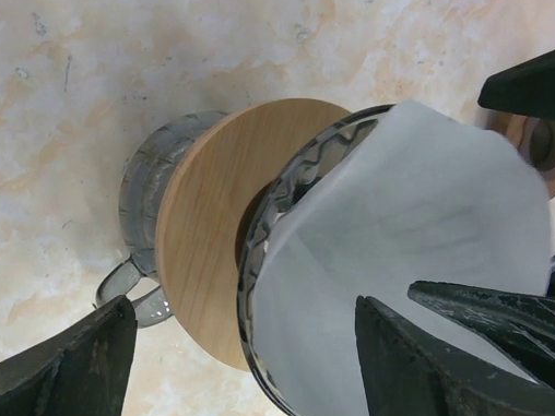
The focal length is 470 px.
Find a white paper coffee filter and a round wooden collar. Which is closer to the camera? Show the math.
White paper coffee filter: at (428, 209), depth: about 15.6 cm
Round wooden collar: at (241, 152), depth: about 18.2 cm
Compare the depths: 15.6 < 18.2
Closer: white paper coffee filter
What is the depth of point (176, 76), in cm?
27.1
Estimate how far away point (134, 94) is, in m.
0.264
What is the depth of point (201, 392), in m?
0.322
